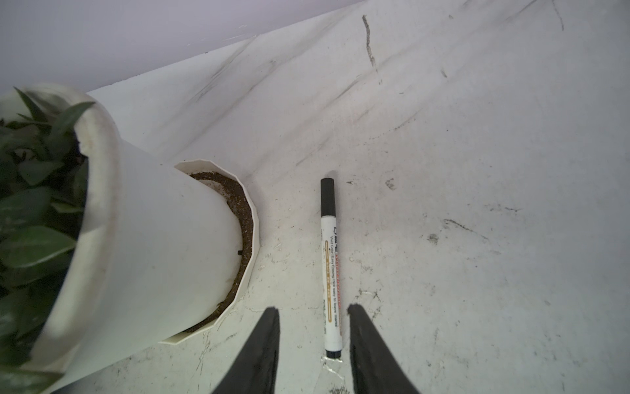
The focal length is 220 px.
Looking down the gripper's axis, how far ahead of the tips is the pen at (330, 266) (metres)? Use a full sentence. Along the gripper's pointing direction, the pen at (330, 266) lies ahead of the fingertips by 0.08 m.
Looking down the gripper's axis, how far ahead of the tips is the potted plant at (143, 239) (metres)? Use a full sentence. Along the gripper's pointing direction, the potted plant at (143, 239) lies ahead of the fingertips by 0.03 m.
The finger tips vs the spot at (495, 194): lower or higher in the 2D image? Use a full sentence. In the 2D image, the finger tips appear lower than the spot at (495, 194).
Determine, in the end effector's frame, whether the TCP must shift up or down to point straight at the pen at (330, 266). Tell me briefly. Move the gripper down.
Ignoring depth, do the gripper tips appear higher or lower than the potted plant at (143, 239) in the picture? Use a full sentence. In the picture, the gripper tips appear lower than the potted plant at (143, 239).
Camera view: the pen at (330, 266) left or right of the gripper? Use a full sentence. From the hand's current position, the pen at (330, 266) is to the right.
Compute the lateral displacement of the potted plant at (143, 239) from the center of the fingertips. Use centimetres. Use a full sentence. To line the gripper up with the potted plant at (143, 239), it needs to move 8 cm to the left.
